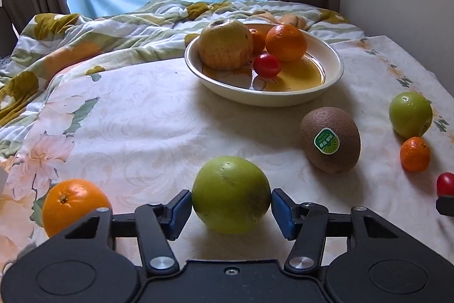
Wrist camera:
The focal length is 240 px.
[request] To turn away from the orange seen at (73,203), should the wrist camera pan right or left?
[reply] Right
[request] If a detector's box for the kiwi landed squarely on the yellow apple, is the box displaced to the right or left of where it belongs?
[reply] Left
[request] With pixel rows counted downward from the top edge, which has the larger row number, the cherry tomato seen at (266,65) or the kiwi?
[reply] The kiwi
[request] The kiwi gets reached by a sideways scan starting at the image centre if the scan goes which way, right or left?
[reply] Right
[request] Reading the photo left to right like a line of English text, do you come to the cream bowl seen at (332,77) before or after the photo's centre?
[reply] After
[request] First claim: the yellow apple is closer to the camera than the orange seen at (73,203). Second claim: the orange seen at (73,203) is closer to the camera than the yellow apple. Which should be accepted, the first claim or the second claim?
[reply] The second claim
